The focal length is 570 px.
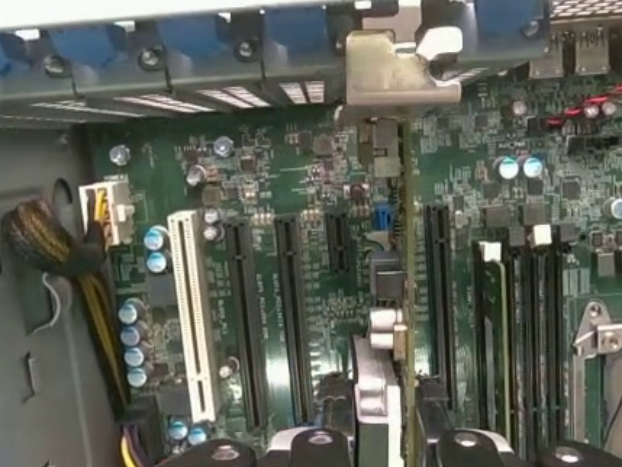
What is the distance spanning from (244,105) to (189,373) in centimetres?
10.9

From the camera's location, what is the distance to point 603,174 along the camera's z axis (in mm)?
229

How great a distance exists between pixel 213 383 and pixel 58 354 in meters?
0.060

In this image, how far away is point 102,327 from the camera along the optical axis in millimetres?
232

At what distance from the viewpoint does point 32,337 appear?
19.3 centimetres

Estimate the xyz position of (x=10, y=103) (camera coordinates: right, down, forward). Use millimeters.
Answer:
(-67, -29, 131)

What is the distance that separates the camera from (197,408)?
23.6 cm

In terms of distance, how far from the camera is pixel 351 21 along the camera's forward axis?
120mm

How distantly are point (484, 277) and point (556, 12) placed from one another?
0.102m

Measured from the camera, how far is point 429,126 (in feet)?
0.750

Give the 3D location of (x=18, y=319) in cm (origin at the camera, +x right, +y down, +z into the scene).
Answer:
(-9.2, 2.7, 18.5)

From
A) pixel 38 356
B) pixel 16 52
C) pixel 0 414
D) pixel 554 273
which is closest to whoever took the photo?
pixel 16 52

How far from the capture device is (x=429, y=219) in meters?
0.228

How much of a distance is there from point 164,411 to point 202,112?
0.414 feet

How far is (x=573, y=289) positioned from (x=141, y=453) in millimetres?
187

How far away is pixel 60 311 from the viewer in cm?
20.1

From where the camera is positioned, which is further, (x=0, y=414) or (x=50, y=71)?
(x=0, y=414)

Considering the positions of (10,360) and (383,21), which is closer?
(383,21)

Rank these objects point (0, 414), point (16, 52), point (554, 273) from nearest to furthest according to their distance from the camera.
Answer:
1. point (16, 52)
2. point (0, 414)
3. point (554, 273)

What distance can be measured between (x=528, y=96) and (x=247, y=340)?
0.152m

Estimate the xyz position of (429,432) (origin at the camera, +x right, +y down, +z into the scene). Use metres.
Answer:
(0.025, 0.042, 0.119)

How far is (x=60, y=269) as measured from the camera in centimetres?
17.5

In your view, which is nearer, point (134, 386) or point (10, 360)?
point (10, 360)
